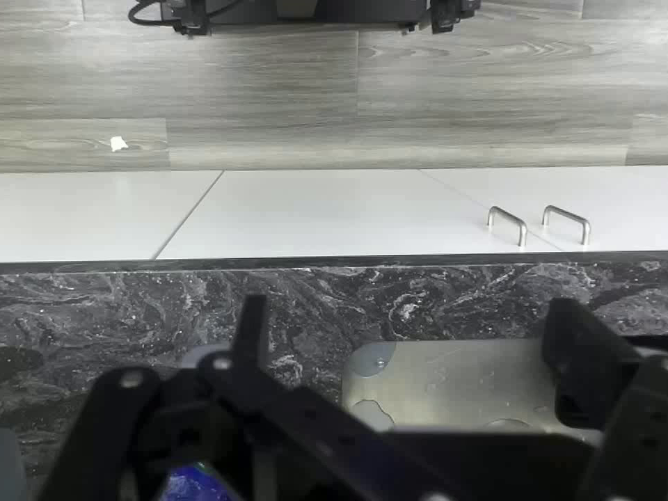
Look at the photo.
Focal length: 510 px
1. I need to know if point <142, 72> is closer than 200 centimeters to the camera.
Yes.
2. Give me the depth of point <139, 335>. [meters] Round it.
0.53 meters.
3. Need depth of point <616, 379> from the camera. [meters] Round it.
0.13 meters.
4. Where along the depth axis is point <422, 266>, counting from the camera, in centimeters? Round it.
54 centimeters.
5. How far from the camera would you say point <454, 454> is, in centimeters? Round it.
9 centimeters.
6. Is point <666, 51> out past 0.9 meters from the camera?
Yes.
